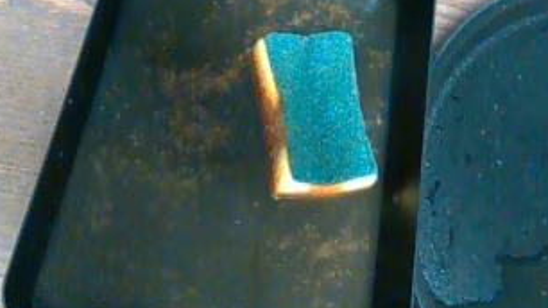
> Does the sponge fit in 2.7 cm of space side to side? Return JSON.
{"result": false}
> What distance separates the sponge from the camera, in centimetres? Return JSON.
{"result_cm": 30.5}
